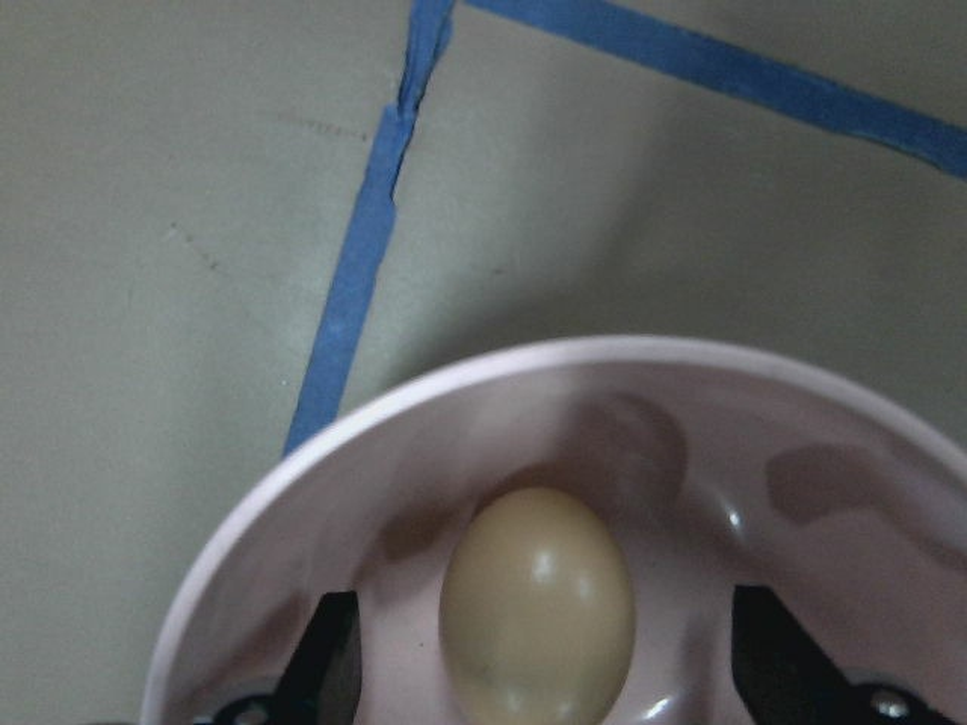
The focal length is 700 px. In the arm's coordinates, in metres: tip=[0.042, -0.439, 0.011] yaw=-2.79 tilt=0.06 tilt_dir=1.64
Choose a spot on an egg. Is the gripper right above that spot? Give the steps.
Egg: at (538, 607)
Going straight down, the gripper lands at: (542, 616)
Gap right in the picture ≈ -0.002 m
Gap up in the picture ≈ 0.011 m
Picture right, in the arm's axes = (cos(yaw), sin(yaw)) = (cos(-2.79), sin(-2.79)) = (-0.939, -0.344)
Picture up, in the arm's axes = (-sin(yaw), cos(yaw)) = (0.344, -0.939)
Move = gap right × picture right + gap up × picture up = -0.002 × (-0.939, -0.344) + 0.011 × (0.344, -0.939) = (0.006, -0.010) m
Target = tip + move = (0.042, -0.439) + (0.006, -0.010) = (0.048, -0.449) m
Distance to move = √(0.006² + (-0.010)²) = 0.012 m
Lined up (within 0.02 m)? 0.012 < 0.02, so yes
